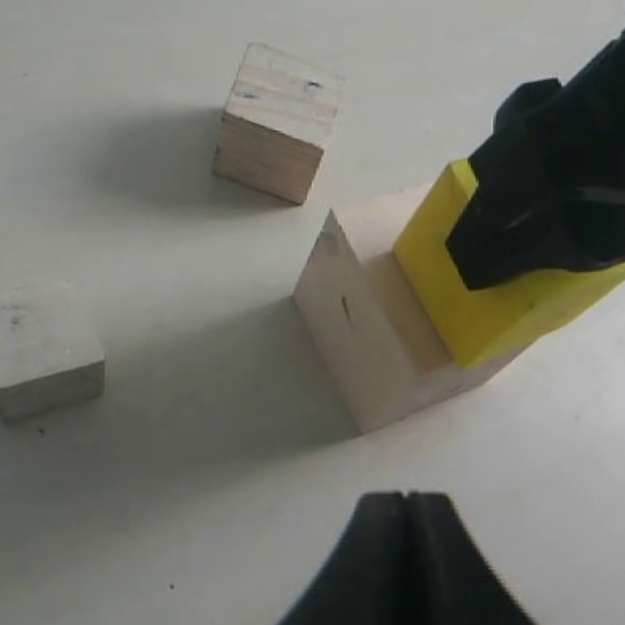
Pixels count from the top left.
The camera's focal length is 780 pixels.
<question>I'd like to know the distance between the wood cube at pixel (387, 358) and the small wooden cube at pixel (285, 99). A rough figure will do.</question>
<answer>Around 0.14 m</answer>
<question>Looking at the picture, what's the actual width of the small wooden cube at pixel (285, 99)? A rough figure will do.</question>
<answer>Around 0.05 m</answer>
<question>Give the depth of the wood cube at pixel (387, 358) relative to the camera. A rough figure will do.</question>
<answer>Around 0.32 m</answer>
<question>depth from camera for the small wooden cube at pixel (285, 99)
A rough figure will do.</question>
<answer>Around 0.38 m</answer>
